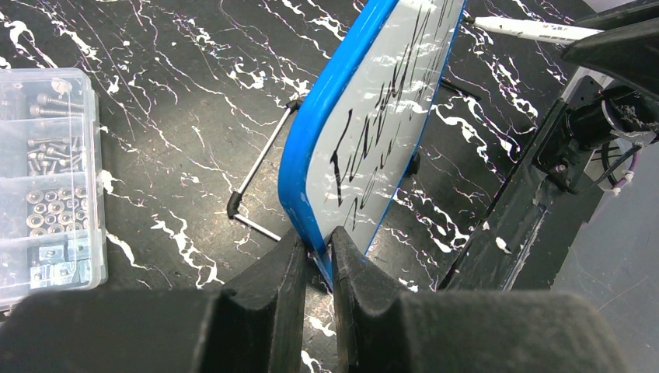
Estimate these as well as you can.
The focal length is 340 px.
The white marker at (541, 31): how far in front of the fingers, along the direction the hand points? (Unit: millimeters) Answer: 125 millimeters.
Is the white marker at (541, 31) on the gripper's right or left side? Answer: Right.
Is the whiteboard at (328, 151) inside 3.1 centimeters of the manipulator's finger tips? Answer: No.
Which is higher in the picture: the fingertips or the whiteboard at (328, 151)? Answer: The whiteboard at (328, 151).
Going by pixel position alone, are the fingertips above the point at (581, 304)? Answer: Yes.
